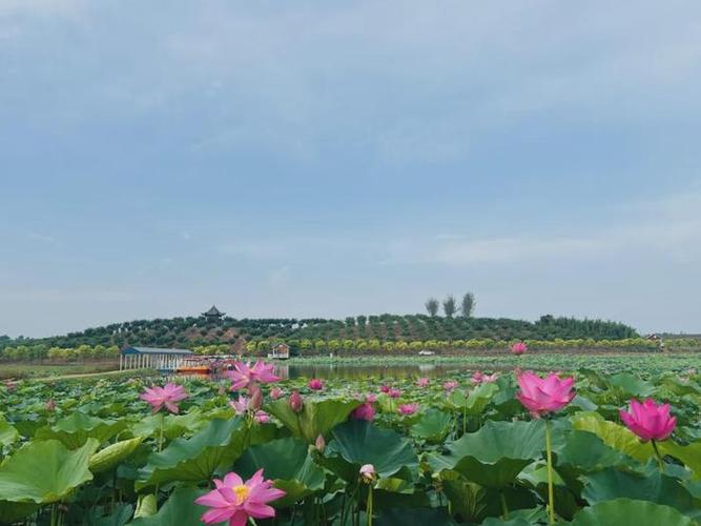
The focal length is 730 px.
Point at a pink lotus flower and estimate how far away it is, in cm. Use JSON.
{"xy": [544, 392], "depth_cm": 246.4}
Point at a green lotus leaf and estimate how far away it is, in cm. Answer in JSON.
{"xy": [198, 453], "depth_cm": 251.0}
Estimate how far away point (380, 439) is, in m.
2.510
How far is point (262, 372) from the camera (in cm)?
259.3
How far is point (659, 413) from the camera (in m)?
2.470
